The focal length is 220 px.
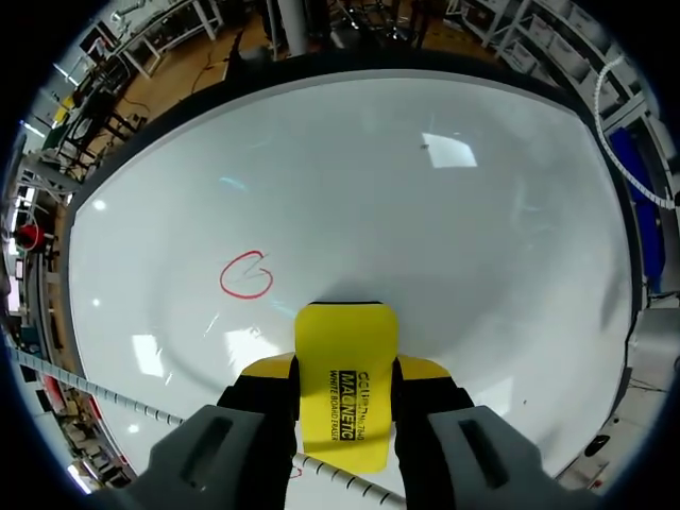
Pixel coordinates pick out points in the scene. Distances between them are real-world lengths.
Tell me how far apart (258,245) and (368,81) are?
0.164 m

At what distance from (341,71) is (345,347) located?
0.716ft

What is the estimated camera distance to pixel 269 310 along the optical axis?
12.9 cm

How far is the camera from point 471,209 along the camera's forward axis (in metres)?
0.133

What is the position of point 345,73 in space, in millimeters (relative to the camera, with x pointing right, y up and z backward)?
(0, 166, -149)

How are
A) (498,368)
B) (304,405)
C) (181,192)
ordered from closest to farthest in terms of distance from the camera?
(304,405)
(498,368)
(181,192)

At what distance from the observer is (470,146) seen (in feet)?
0.453

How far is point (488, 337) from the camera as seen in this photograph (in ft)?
0.404

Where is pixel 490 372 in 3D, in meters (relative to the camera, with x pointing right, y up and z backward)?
(0.103, -0.080, -0.120)

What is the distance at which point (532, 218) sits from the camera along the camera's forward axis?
131mm

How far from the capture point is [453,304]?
0.127 m

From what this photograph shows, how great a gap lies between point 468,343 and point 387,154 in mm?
137

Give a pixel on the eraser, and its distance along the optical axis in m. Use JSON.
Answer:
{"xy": [345, 366], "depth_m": 0.090}

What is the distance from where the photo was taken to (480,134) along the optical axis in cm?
13.9

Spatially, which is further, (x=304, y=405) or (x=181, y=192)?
(x=181, y=192)

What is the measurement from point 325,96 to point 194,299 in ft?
0.605

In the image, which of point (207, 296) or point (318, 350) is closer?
point (318, 350)

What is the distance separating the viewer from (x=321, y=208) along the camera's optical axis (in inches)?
5.31
